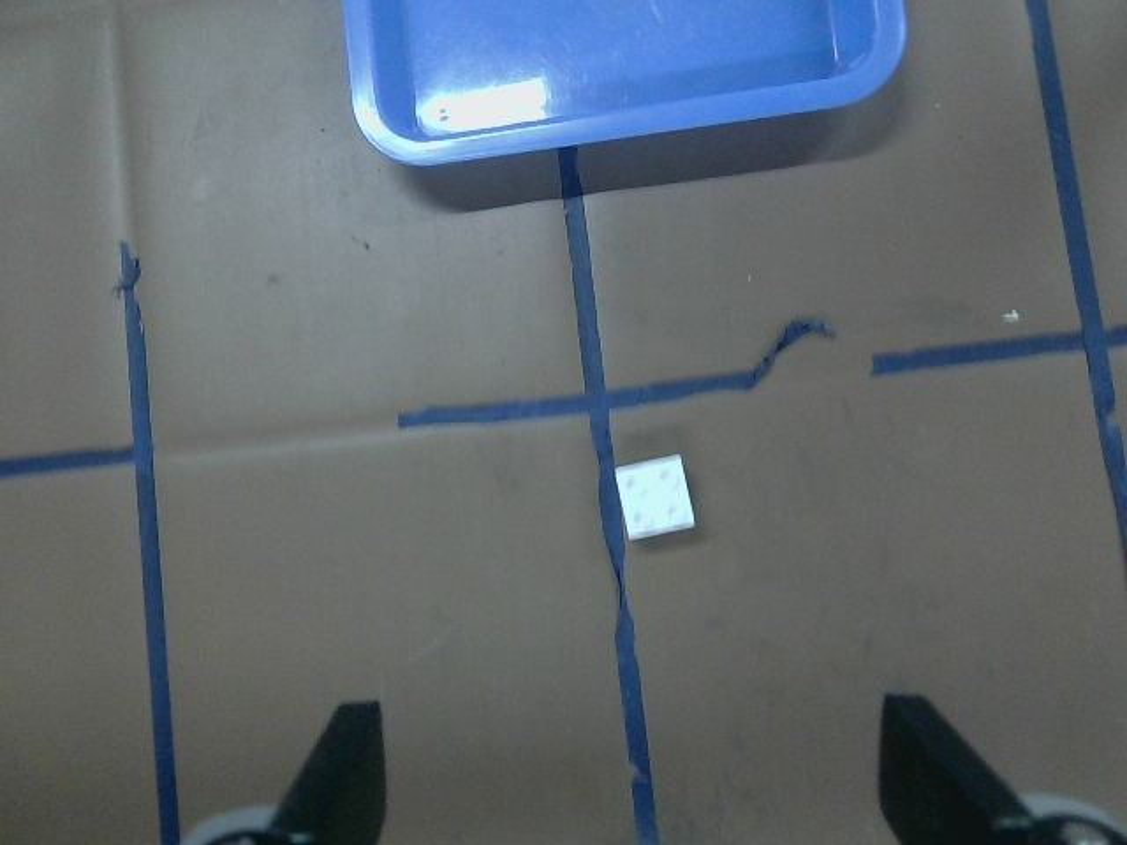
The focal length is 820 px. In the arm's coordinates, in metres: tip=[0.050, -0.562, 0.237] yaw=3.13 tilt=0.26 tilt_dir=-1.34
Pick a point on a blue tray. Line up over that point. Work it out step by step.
Blue tray: at (460, 80)
Spot straight below the gripper: (628, 609)
Offset right in the image ≈ -0.078 m
Offset up in the image ≈ 0.274 m
Image right, in the arm's axes = (cos(yaw), sin(yaw)) = (cos(3.13), sin(3.13)) = (-1.000, 0.012)
Image up, in the arm's axes = (-sin(yaw), cos(yaw)) = (-0.012, -1.000)
Move = offset right * image right + offset up * image up = -0.078 * (-1.000, 0.012) + 0.274 * (-0.012, -1.000) = (0.075, -0.275) m
Goal = tip + move = (0.050, -0.562) + (0.075, -0.275) = (0.125, -0.837) m
Distance to move = sqrt(0.075^2 + (-0.275)^2) = 0.285 m
Lined up already (within 0.02 m)? 0.285 >= 0.02, so no
